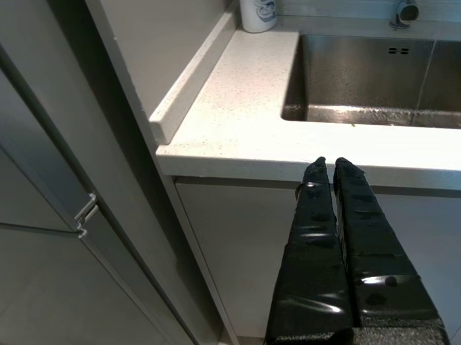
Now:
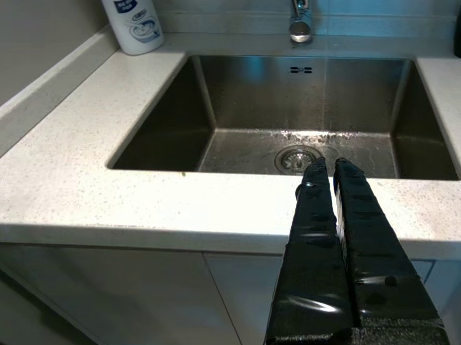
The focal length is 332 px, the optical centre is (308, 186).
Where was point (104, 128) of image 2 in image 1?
[263, 90]
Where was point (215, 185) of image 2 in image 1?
[385, 133]
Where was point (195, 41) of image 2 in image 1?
[304, 22]
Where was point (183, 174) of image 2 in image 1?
[353, 125]
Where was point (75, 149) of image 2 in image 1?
[248, 105]
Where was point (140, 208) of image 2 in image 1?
[331, 148]
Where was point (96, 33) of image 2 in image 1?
[225, 12]
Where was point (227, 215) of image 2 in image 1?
[407, 155]
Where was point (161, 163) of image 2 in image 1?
hidden
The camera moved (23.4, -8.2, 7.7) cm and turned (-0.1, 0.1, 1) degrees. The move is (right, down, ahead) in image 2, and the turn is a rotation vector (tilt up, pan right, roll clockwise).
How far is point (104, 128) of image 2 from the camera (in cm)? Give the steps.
In image 1: (263, 90)
Lens distortion: small
Without the rotation = (263, 90) rotated by (0.1, -0.1, -1) degrees = (261, 90)
Disparity in x = 261 - 104 = 157 px
Pixels from centre = 261 - 308 = -47 px
Depth = (focal length * move right - pixels from centre * move ahead) / disparity = (332 * 23.4 - (-47) * 7.7) / 157 = (7768.8 - (-361.9)) / 157 = 8130.7 / 157 = 51.8 cm
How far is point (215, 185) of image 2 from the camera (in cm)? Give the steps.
In image 1: (385, 133)
Lens distortion: small
Without the rotation = (385, 133) rotated by (0.1, -0.1, -1) degrees = (383, 131)
Disparity in x = 383 - 215 = 168 px
Pixels from centre = 383 - 308 = 75 px
Depth = (focal length * move right - pixels from centre * move ahead) / disparity = (332 * 23.4 - 75 * 7.7) / 168 = (7768.8 - 577.5) / 168 = 7191.3 / 168 = 42.8 cm
